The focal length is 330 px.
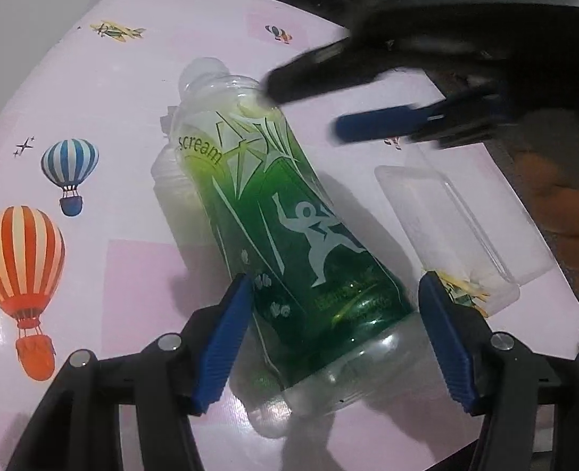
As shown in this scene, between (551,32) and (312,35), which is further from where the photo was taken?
(312,35)

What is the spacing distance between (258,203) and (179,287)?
6.7 centimetres

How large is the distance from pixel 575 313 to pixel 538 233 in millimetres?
119

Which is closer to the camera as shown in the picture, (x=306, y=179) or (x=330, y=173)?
(x=306, y=179)

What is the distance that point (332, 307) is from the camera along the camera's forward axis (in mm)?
107

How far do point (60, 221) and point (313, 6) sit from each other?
1.530m

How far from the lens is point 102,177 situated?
0.577 feet

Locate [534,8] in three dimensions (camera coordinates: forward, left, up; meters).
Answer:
(0.048, -0.059, 0.055)

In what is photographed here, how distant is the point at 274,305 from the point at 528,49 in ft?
0.383

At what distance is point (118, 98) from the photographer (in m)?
0.216

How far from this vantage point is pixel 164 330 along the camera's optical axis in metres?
0.145

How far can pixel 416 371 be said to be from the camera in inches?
6.84

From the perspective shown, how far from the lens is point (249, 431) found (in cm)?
13.0

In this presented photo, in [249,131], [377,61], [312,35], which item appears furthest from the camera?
[312,35]

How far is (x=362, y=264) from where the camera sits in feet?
0.372

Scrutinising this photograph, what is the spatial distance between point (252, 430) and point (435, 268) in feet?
0.575

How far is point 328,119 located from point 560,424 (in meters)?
0.300

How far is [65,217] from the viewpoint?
0.152 meters

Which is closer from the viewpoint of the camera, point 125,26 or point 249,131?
point 249,131

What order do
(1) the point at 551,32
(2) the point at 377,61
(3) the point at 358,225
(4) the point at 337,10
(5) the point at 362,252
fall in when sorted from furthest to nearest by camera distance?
(4) the point at 337,10 → (3) the point at 358,225 → (5) the point at 362,252 → (2) the point at 377,61 → (1) the point at 551,32

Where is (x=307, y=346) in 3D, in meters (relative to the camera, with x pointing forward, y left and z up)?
(0.108, -0.005, -0.038)

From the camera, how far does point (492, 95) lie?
0.111 metres

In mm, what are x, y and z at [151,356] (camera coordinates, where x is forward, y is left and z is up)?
(77, 37, -32)
